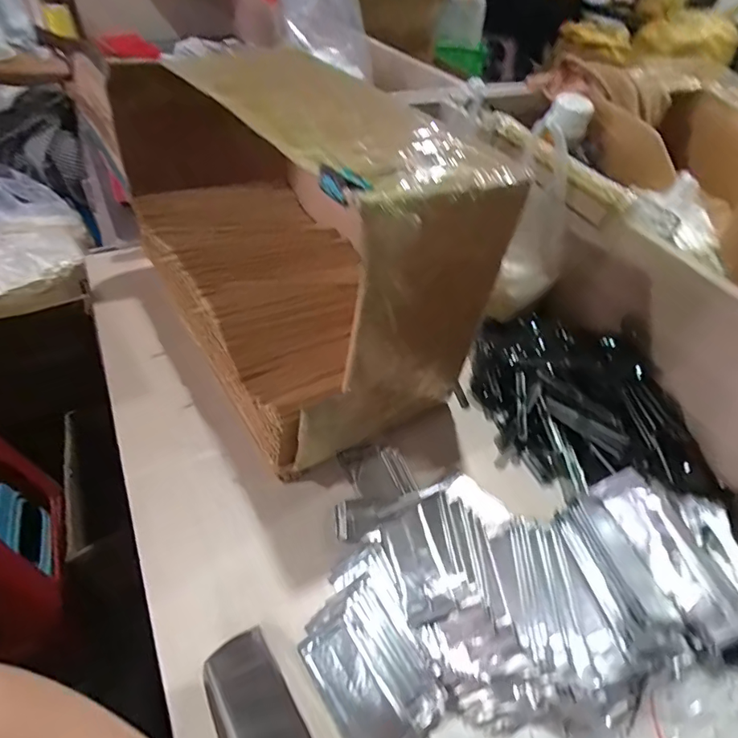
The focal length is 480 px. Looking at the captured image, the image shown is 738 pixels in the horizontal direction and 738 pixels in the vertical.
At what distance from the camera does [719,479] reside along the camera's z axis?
55.5 cm

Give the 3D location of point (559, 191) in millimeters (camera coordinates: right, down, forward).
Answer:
(253, -235, 641)

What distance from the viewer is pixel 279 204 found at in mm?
746

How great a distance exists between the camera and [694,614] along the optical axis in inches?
15.08

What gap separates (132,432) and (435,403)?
37.6 cm

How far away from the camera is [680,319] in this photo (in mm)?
561

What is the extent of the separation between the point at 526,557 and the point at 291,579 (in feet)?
0.740

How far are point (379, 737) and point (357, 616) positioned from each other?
90mm

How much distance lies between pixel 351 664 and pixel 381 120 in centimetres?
105.6

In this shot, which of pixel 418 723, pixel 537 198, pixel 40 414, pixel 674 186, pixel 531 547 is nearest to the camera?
pixel 418 723

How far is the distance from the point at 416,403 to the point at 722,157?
877mm

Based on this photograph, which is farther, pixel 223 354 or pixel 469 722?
pixel 223 354

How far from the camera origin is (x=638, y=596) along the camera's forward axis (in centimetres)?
38.1

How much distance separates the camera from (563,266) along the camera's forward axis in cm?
68.2

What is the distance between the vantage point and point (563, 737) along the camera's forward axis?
38.8 cm

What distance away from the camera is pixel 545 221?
0.674 m

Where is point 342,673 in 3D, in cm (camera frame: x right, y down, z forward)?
(-2.2, 26.0, 41.3)

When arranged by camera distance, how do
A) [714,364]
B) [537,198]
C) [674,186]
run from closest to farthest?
[714,364] < [537,198] < [674,186]

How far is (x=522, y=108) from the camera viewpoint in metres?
0.907

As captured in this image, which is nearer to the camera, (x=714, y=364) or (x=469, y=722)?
(x=469, y=722)

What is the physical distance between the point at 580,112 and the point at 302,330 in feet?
2.159

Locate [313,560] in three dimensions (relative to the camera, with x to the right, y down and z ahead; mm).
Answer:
(-56, 193, 487)

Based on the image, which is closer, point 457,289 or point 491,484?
point 457,289
